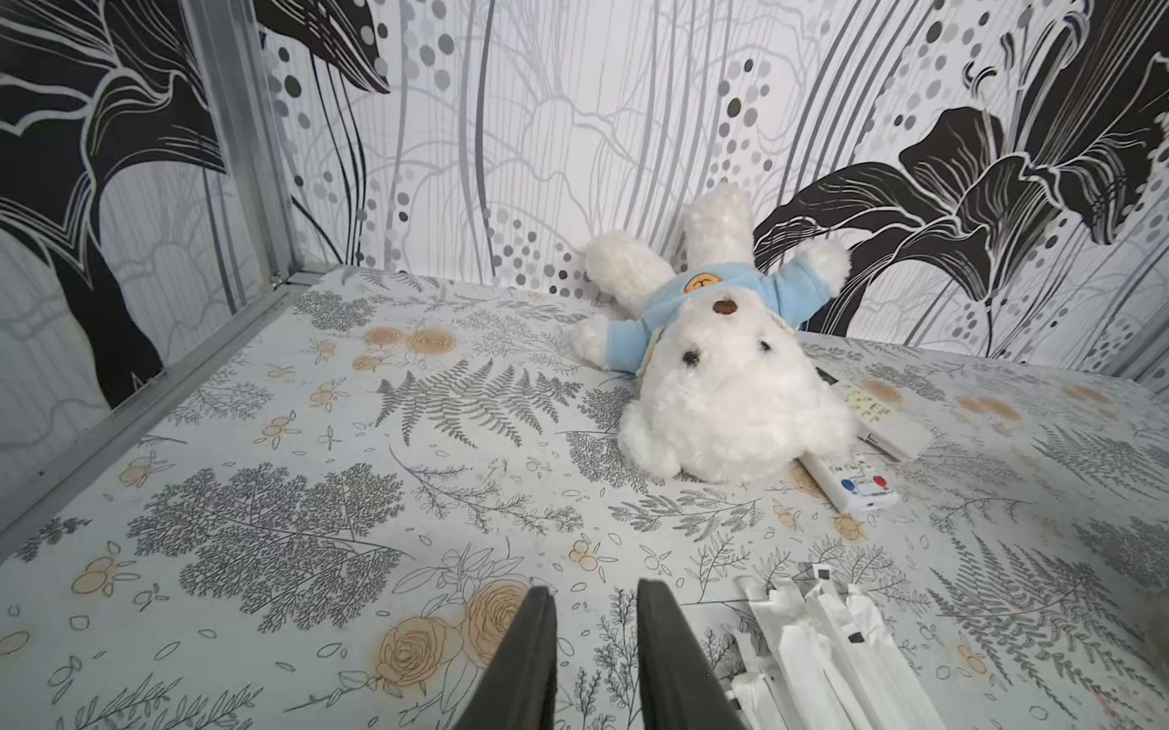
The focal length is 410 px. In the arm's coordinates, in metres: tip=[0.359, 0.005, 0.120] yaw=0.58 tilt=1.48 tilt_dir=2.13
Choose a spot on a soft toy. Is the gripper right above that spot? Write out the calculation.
Soft toy: pixel (737, 406)
Going straight down, the gripper lands: below the image
Offset right in the image: about 0.097 m
Offset up in the image: about 0.144 m
Image right, in the arm's axes = (cos(yaw), sin(yaw)) = (cos(0.58), sin(0.58)) = (0.836, 0.548)
Image up, in the arm's axes = (-sin(yaw), cos(yaw)) = (-0.548, 0.836)
Move = offset right * image right + offset up * image up = 0.097 * (0.836, 0.548) + 0.144 * (-0.548, 0.836) = (0.002, 0.174) m
Target = tip + move = (0.359, 0.005) + (0.002, 0.174) = (0.361, 0.179) m
Distance to move = sqrt(0.002^2 + 0.174^2) = 0.174 m
Lined up (within 0.02 m)? 0.174 >= 0.02, so no
